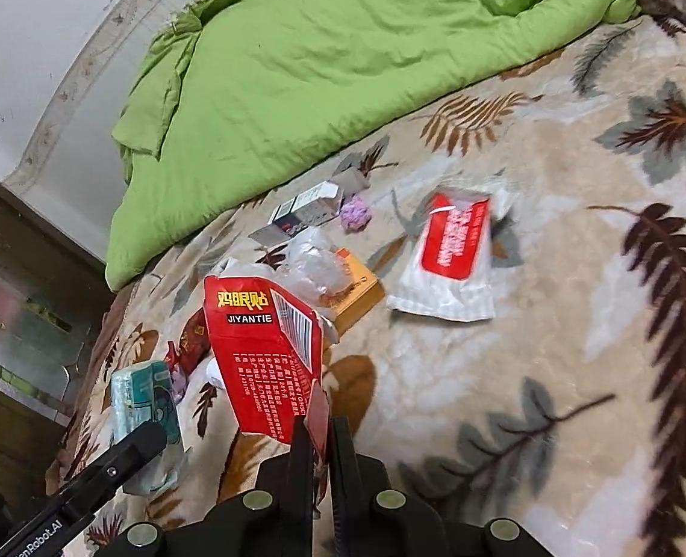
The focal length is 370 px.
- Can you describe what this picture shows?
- A robot gripper holds a red box above a leaf-patterned bed cover scattered with small packages, with a green quilt behind them.
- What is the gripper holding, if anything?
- A red cardboard box
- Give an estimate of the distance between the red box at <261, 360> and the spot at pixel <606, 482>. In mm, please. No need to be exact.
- Approximately 164 millimeters.
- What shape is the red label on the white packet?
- Roughly rectangular
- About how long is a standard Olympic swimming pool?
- 50 metres
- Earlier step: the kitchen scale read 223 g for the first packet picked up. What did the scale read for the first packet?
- The scale read 223 g for the first packet.
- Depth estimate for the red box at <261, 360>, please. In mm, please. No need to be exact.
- Approximately 133 millimeters.
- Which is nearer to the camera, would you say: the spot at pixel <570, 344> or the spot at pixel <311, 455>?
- The spot at pixel <311, 455>.
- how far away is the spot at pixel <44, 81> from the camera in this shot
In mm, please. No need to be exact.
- Approximately 720 millimeters.
